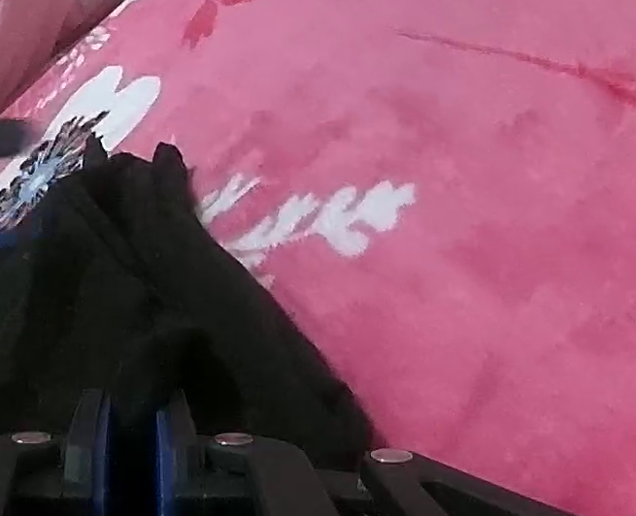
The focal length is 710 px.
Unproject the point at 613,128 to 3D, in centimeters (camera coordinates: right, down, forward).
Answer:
(7.3, -3.0, 16.5)

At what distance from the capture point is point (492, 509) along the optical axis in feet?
0.270

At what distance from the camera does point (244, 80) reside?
374 mm

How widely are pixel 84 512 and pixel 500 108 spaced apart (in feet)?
0.533

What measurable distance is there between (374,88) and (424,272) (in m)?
0.110

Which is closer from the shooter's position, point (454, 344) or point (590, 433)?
point (590, 433)

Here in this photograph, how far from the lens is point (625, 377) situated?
116 mm

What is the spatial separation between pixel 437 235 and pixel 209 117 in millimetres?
214

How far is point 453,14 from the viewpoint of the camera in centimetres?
26.8

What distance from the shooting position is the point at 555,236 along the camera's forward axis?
15.4cm

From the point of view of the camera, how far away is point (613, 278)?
133 millimetres

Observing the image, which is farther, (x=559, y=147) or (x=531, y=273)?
(x=559, y=147)

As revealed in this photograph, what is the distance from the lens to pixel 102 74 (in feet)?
1.942

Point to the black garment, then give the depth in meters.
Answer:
(142, 266), 0.237 meters

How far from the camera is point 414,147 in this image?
0.712ft

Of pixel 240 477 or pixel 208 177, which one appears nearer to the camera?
pixel 240 477

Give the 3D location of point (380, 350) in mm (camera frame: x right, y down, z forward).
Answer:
(15, 21, 165)

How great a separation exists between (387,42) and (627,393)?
8.25 inches
